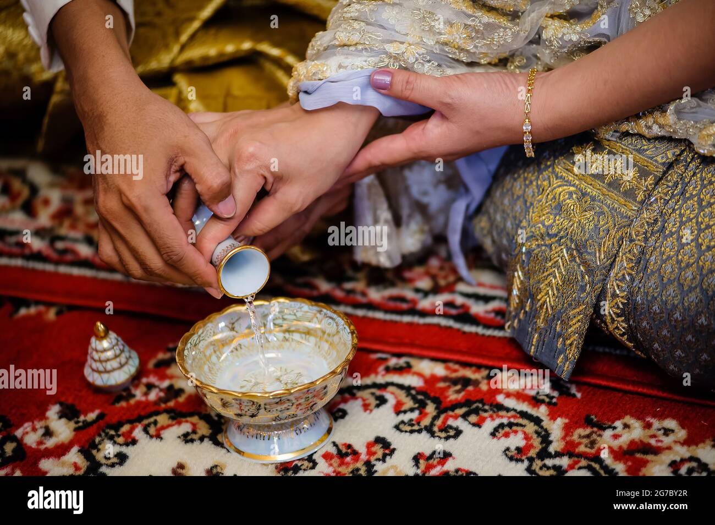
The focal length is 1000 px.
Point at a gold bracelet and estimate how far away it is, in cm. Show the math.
Pixel: (528, 112)
Edge pixels: (527, 156), (532, 67)
Apparent span = √((532 - 527)² + (156 - 67)²) = 89 px
True span ≈ 6.4 cm
Depth = focal length · true span / apparent span = 1000 · 6.4 / 89 = 71.9 cm
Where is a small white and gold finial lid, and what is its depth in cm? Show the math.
Pixel: (109, 360)
Edge pixels: (98, 321), (119, 390)
Apparent span = √((119 - 98)² + (390 - 321)²) = 72 px
True span ≈ 5.3 cm
Depth = focal length · true span / apparent span = 1000 · 5.3 / 72 = 73.6 cm
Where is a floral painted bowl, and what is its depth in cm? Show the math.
Pixel: (301, 383)
Edge pixels: (190, 383), (351, 359)
Apparent span = √((351 - 190)² + (383 - 359)²) = 163 px
True span ≈ 11.5 cm
Depth = focal length · true span / apparent span = 1000 · 11.5 / 163 = 70.6 cm
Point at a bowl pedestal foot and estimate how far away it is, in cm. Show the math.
Pixel: (279, 437)
Edge pixels: (226, 444), (331, 431)
Apparent span = √((331 - 226)² + (444 - 431)²) = 106 px
True span ≈ 7.3 cm
Depth = focal length · true span / apparent span = 1000 · 7.3 / 106 = 68.9 cm
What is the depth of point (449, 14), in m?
0.749
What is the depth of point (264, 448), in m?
0.676
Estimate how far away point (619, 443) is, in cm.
67.8
